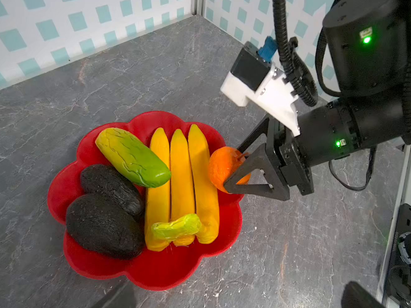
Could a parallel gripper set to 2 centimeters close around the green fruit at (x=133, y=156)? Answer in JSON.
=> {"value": false}
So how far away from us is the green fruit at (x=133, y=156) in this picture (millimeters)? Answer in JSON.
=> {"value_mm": 272}
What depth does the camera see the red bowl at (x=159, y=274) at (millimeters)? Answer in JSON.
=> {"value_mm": 248}
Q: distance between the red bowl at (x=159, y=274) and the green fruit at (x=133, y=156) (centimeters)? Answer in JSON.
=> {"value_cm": 14}
